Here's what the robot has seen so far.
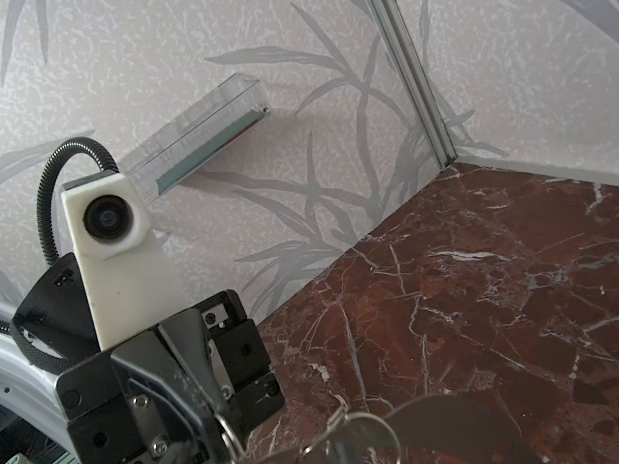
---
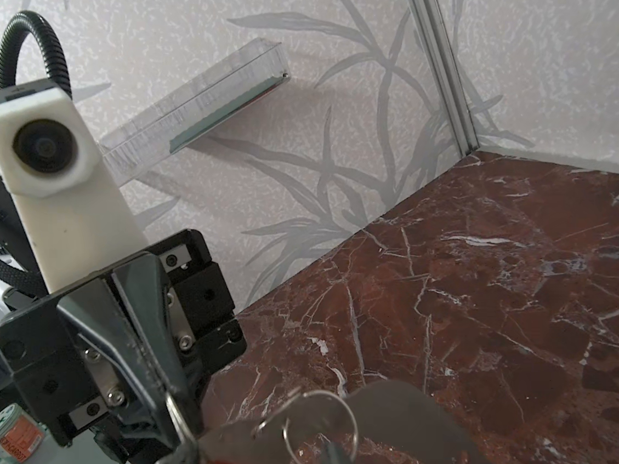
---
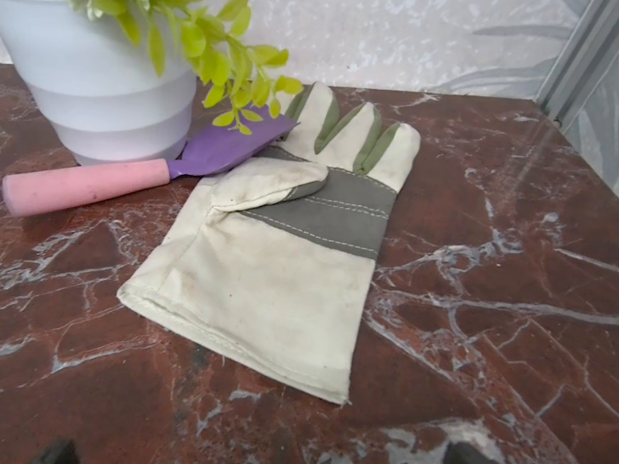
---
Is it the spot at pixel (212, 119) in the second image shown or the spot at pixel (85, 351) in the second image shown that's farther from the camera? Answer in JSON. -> {"result": "spot at pixel (212, 119) in the second image shown"}
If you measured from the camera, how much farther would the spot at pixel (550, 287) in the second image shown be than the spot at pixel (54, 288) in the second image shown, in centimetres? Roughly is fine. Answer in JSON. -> {"result_cm": 33}
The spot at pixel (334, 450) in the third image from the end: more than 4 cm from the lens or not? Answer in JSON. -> {"result": true}
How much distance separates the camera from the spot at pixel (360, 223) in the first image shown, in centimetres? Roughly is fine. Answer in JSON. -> {"result_cm": 89}
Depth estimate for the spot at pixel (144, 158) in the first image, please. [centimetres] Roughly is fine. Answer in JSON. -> {"result_cm": 61}
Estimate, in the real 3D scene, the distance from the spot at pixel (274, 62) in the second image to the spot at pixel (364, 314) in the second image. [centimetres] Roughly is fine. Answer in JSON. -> {"result_cm": 41}
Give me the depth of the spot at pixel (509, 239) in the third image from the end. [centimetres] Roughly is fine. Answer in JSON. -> {"result_cm": 60}
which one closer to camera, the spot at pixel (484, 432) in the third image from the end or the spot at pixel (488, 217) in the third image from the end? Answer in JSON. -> {"result": "spot at pixel (484, 432) in the third image from the end"}
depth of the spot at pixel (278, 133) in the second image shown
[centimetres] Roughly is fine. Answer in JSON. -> {"result_cm": 76}
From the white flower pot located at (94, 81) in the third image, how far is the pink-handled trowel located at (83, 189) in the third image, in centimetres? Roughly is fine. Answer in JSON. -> {"result_cm": 6}
